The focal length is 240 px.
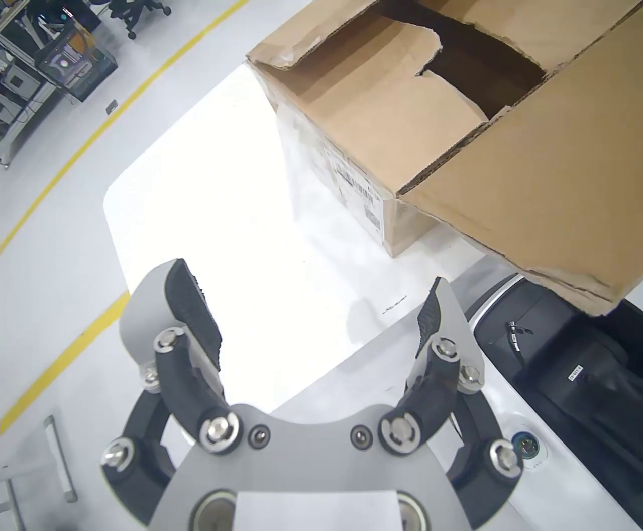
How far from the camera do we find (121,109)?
1718mm

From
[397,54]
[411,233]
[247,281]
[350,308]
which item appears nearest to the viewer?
[397,54]

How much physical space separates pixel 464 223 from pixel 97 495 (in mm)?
1800

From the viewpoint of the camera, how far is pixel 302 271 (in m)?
0.35

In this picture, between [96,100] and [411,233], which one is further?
[96,100]

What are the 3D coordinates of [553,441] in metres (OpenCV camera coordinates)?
(0.444, 0.319, 0.393)

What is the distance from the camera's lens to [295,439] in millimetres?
57

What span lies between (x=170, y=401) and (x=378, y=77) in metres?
0.24

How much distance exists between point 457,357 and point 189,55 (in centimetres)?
242.1

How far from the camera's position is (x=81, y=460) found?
107.8 cm

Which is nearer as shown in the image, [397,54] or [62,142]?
[397,54]

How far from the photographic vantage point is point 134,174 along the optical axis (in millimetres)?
509

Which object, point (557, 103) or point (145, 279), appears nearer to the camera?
point (145, 279)

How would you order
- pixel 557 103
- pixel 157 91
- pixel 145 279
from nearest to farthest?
pixel 145 279 < pixel 557 103 < pixel 157 91

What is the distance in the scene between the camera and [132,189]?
0.50m

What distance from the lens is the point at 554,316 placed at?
54.1cm

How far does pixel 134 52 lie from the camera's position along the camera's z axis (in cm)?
191.7

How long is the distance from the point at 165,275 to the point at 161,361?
3.8cm

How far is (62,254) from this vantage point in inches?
59.34

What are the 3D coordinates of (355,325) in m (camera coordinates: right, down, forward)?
(0.057, 0.074, 0.314)

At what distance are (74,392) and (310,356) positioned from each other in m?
1.65

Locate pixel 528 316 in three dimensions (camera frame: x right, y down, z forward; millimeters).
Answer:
(525, 116, 555)

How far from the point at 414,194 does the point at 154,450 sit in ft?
0.59
